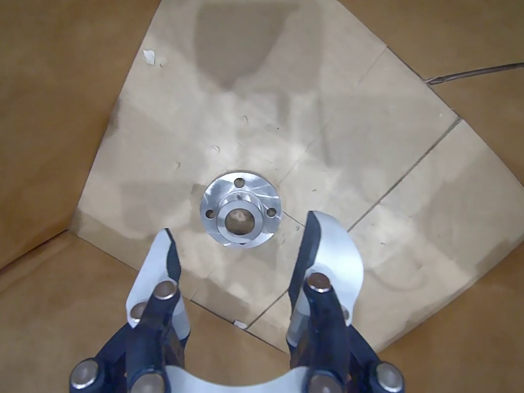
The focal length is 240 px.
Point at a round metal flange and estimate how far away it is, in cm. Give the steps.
Position in the image: (241, 212)
Opposite edges: (200, 209), (281, 209)
Apparent size = 281 - 200 = 81 px
Physical size ≈ 5.7 cm
Distance = focal length · physical size / apparent size = 240 · 5.7 / 81 = 16.9 cm
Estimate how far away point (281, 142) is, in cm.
15.5
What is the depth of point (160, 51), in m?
0.140
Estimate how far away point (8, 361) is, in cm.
11.1
